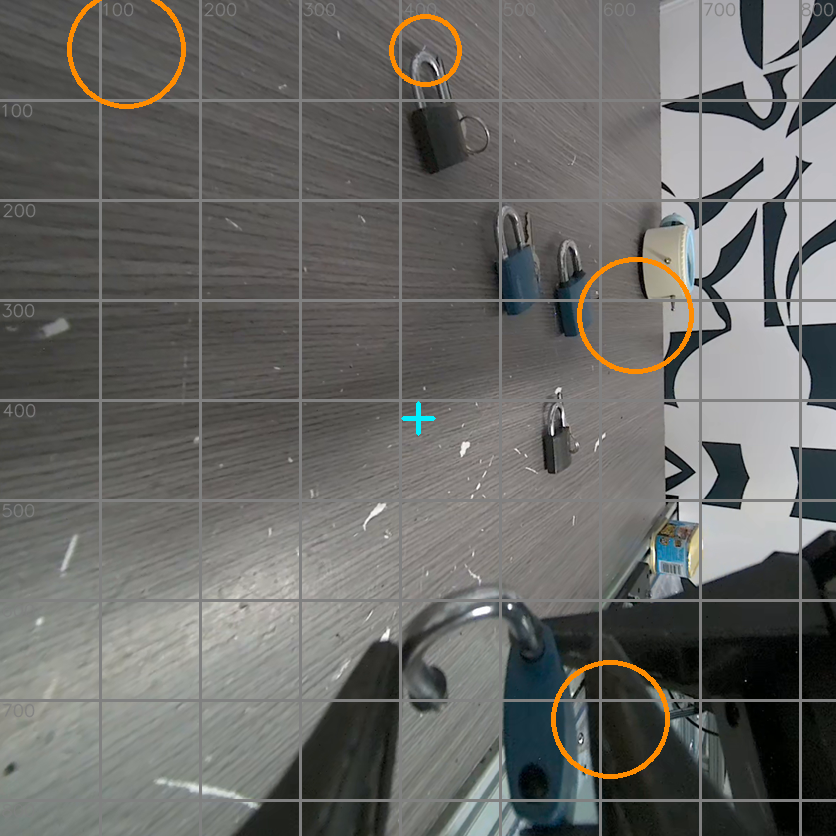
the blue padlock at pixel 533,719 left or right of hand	right
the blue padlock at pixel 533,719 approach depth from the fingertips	5 mm
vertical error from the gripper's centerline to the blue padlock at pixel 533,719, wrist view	down 24 mm
